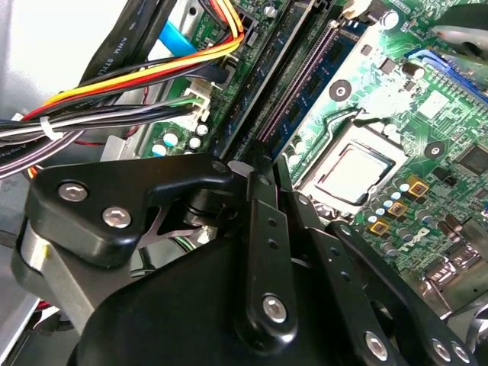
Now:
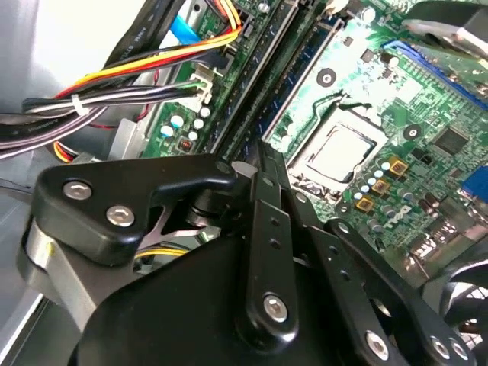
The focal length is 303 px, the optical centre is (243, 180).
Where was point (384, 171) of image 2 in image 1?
[402, 193]
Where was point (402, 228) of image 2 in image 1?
[419, 251]
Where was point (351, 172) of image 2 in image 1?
[366, 194]
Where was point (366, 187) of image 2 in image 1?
[381, 210]
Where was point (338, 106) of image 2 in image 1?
[352, 122]
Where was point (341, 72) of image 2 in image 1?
[357, 84]
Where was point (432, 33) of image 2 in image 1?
[473, 43]
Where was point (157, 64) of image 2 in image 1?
[143, 80]
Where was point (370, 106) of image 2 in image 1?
[389, 122]
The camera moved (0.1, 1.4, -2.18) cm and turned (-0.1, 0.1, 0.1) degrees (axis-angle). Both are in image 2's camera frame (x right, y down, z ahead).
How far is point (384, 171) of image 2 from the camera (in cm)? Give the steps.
Match in image 1: (402, 193)
Lens distortion: small
Without the rotation = (402, 193) rotated by (0.1, -0.1, -0.1) degrees = (401, 192)
Disparity in y = 192 - 171 = 21 px
Pixels from centre = 192 - 180 = 12 px
Depth = (focal length * move down - pixels from centre * move ahead) / disparity = (303 * 1.4 - 12 * (-2.18)) / 21 = (424.2 - (-26.16)) / 21 = 450.36 / 21 = 21.4 cm
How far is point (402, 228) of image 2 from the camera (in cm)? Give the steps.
Match in image 1: (419, 251)
Lens distortion: small
Without the rotation = (419, 251) rotated by (0.1, -0.1, -0.1) degrees = (418, 250)
Disparity in y = 250 - 228 = 22 px
Pixels from centre = 250 - 180 = 70 px
Depth = (focal length * move down - pixels from centre * move ahead) / disparity = (303 * 1.4 - 70 * (-2.18)) / 22 = (424.2 - (-152.6)) / 22 = 576.8 / 22 = 26.2 cm
